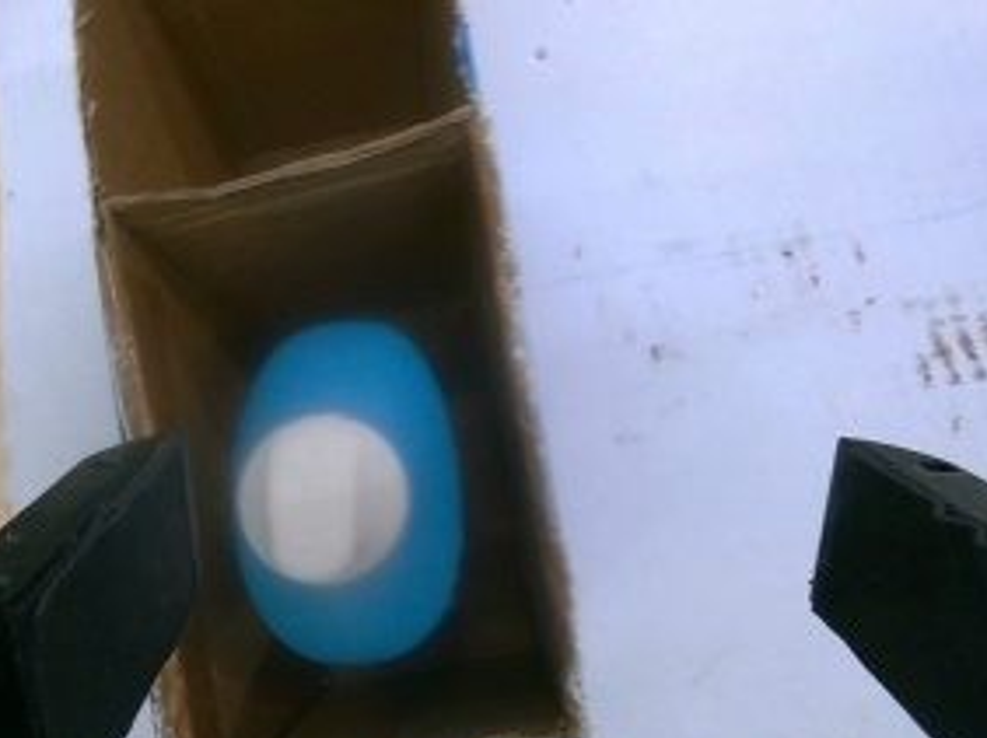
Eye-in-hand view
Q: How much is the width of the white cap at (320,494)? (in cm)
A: 3.2 cm.
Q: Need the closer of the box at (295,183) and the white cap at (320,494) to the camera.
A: The white cap.
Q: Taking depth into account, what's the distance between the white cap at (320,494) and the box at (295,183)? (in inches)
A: 3.6 in.
